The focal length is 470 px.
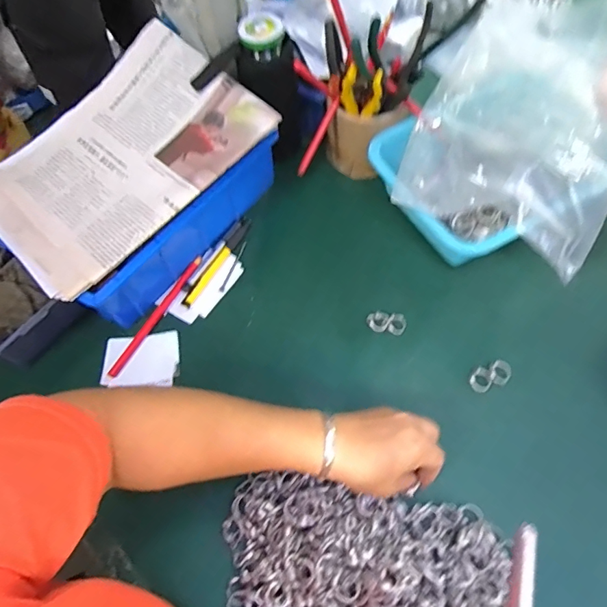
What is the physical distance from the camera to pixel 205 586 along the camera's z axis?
39.6 centimetres

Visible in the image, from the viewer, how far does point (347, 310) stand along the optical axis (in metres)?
0.523

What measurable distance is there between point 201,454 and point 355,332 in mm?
223

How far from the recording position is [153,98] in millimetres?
526

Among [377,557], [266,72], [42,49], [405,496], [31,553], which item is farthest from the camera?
[42,49]

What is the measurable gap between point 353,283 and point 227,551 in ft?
0.982

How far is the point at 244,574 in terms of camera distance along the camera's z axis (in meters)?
0.389

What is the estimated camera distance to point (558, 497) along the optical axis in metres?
0.445

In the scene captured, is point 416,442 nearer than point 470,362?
Yes

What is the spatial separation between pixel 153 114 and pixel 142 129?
21mm

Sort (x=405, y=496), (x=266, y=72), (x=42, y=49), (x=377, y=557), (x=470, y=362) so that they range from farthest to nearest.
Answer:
(x=42, y=49) > (x=266, y=72) > (x=470, y=362) > (x=405, y=496) > (x=377, y=557)

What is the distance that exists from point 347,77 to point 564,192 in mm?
241

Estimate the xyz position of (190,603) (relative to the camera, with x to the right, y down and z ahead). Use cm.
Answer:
(-9.5, 25.1, 39.0)

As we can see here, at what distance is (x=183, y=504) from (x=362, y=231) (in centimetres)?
36.0

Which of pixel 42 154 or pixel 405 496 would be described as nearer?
pixel 405 496

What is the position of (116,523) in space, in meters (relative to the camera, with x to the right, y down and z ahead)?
(-0.174, 0.204, 0.432)

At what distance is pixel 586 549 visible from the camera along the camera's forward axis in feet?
1.389

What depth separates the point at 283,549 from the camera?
1.252 feet

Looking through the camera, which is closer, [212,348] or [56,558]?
[56,558]

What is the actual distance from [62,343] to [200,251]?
0.610 feet

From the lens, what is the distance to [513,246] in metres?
0.516

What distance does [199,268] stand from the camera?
0.552 meters

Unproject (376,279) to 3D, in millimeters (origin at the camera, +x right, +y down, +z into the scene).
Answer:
(84, -28, 538)
